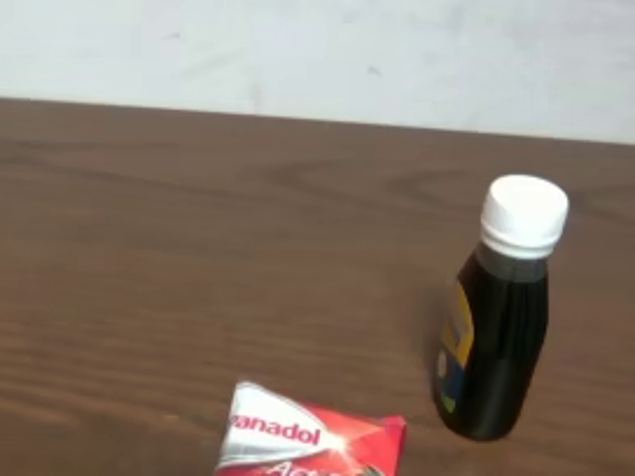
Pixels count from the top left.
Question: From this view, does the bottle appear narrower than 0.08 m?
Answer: Yes

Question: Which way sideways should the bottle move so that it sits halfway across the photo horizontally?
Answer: left

